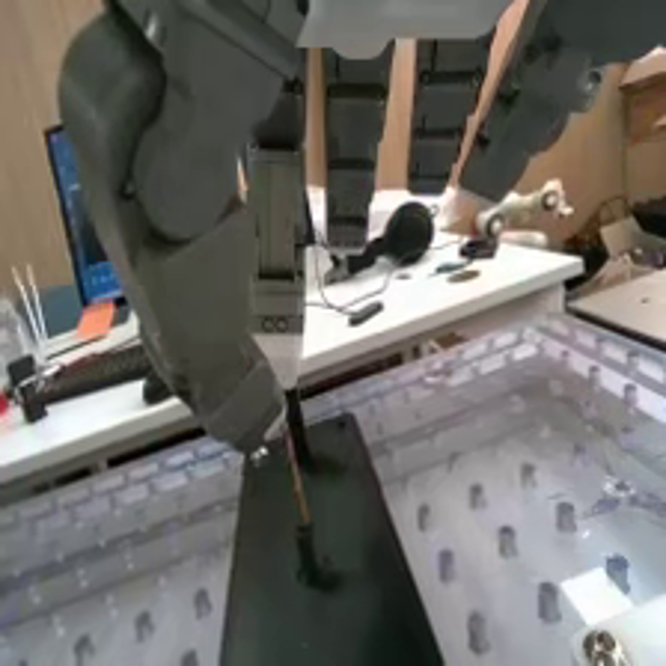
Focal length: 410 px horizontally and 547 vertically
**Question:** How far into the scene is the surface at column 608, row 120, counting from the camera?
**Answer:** Looks like 267 cm.

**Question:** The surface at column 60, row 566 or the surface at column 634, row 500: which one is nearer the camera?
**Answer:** The nearer one is the surface at column 634, row 500.

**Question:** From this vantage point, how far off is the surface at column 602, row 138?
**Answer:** Around 268 cm.

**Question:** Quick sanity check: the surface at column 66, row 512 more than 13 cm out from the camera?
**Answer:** Yes.

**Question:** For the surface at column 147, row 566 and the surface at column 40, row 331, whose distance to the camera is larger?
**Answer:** The surface at column 40, row 331 is the farther one.

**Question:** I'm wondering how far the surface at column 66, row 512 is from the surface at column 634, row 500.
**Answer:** Somewhere around 31 cm.

